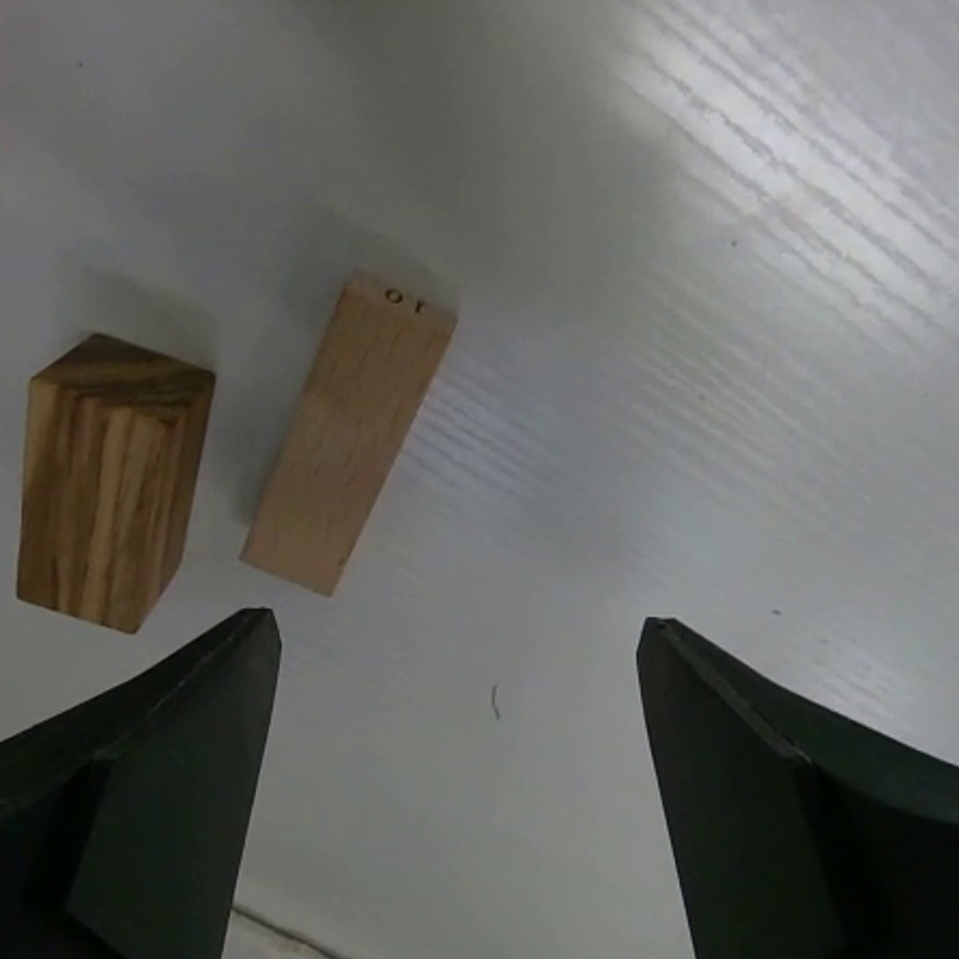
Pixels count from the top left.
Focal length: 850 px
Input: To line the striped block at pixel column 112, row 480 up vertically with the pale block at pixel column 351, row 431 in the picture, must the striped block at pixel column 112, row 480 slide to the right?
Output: yes
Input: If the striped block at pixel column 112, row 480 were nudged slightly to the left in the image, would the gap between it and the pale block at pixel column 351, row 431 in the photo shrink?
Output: no
